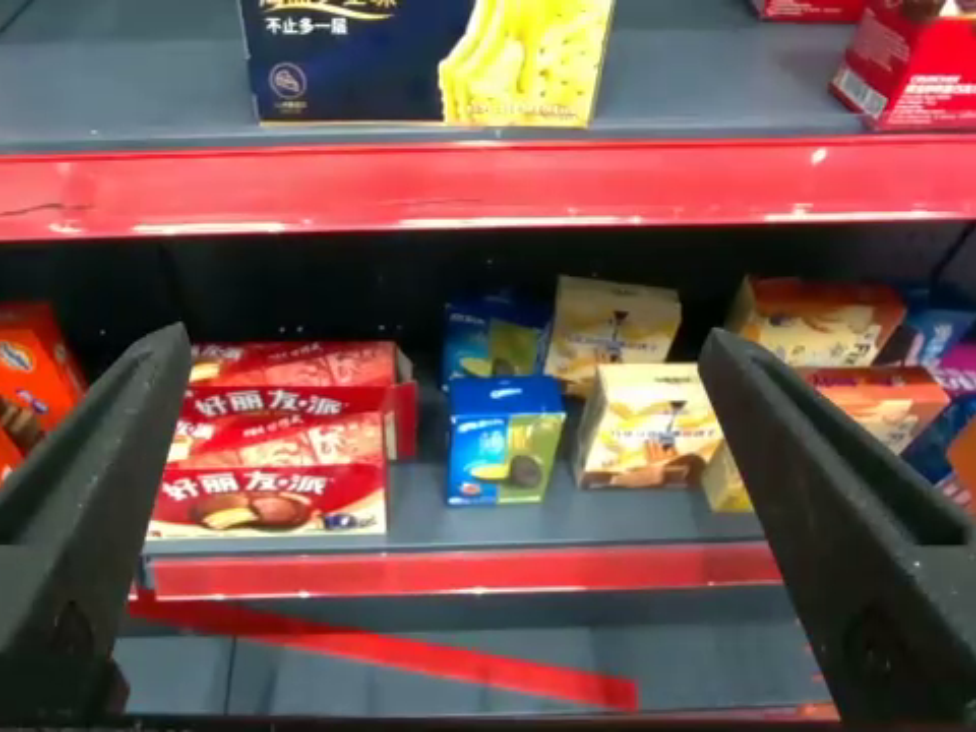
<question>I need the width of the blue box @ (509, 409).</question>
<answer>~3.7 inches</answer>
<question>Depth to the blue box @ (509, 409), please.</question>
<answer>~22.5 inches</answer>
